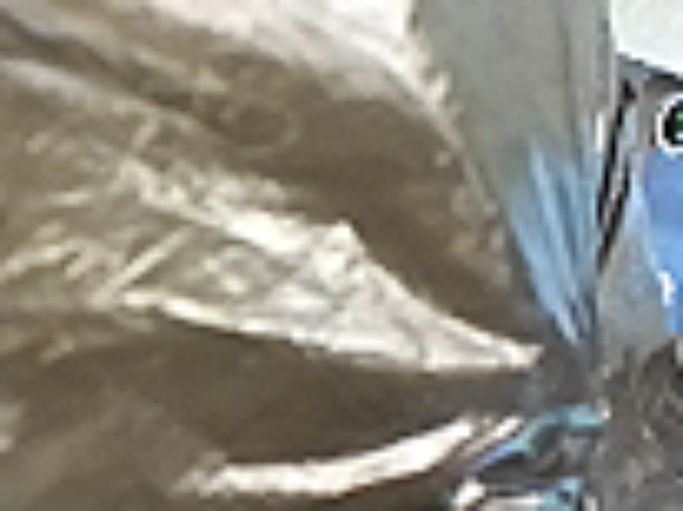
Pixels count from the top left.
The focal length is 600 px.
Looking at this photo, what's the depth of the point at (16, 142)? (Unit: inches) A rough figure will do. 3 in
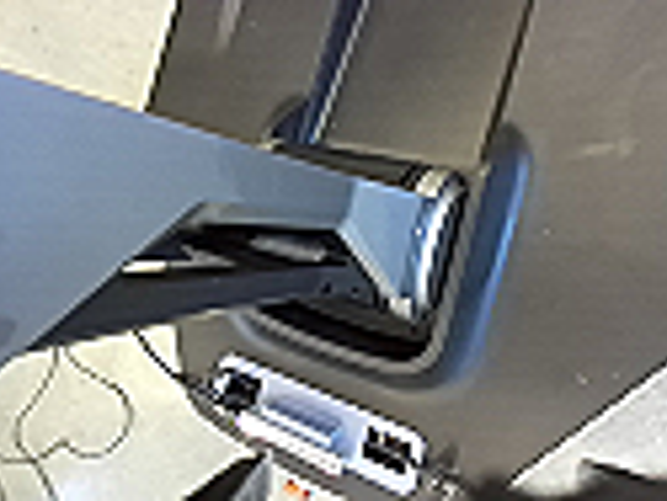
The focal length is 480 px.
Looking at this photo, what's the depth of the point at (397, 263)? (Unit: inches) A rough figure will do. 13 in
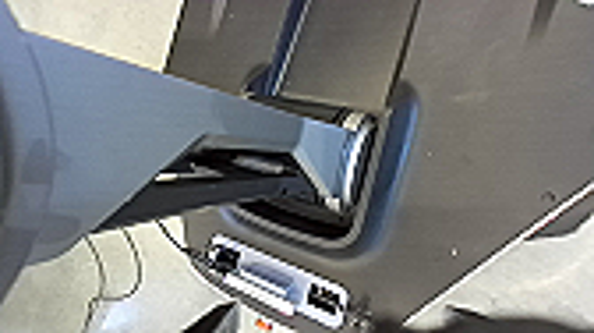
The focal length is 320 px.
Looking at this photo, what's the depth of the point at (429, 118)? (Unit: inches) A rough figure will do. 15 in
